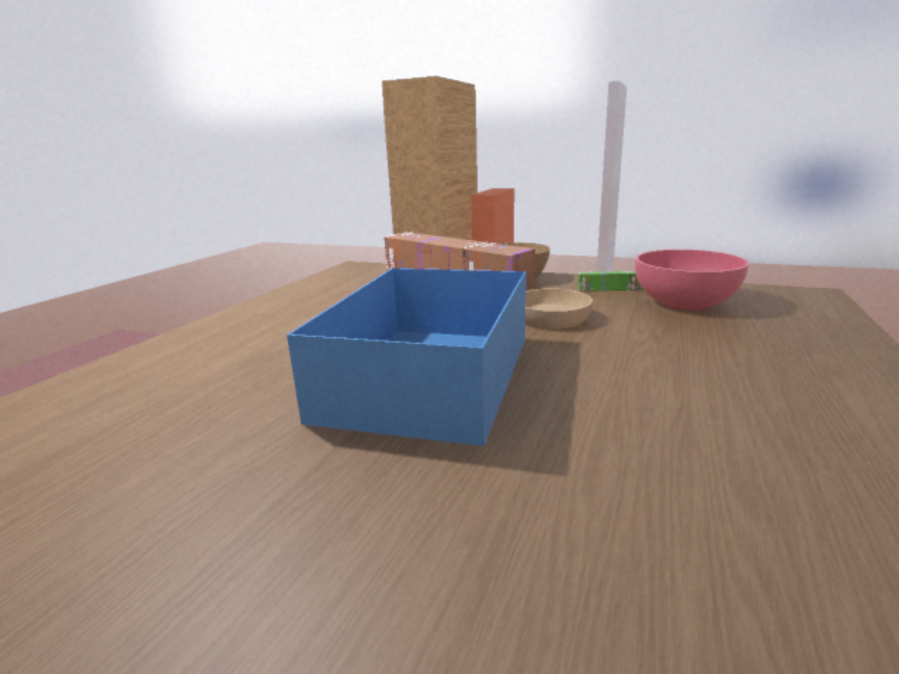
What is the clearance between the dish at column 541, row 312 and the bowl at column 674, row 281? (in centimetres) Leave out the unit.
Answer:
6.6
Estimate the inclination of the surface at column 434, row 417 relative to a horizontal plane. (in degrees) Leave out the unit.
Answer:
90
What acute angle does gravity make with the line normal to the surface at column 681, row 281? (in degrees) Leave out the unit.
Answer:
82
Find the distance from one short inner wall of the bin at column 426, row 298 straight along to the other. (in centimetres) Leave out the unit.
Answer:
18.7
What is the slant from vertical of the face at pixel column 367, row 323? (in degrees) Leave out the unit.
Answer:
0
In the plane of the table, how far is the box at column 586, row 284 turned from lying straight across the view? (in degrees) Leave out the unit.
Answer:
4
